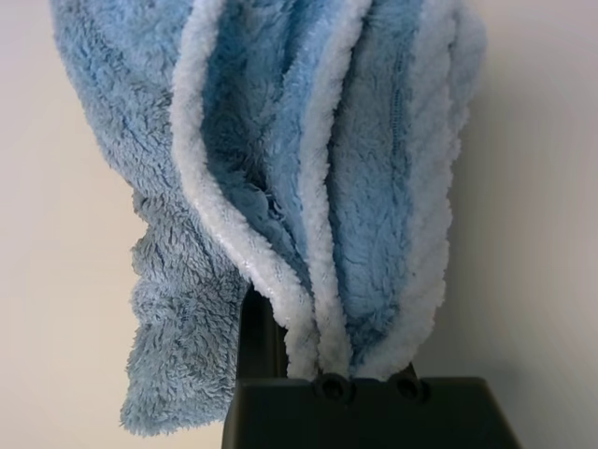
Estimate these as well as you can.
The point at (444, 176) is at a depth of 9.6 cm.
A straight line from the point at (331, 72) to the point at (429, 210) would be 4.3 cm long.
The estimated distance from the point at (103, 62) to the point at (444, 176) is 9.9 cm.
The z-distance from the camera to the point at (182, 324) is 11.1 cm.
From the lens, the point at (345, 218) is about 9.8 cm away.
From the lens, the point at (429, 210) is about 9.5 cm away.
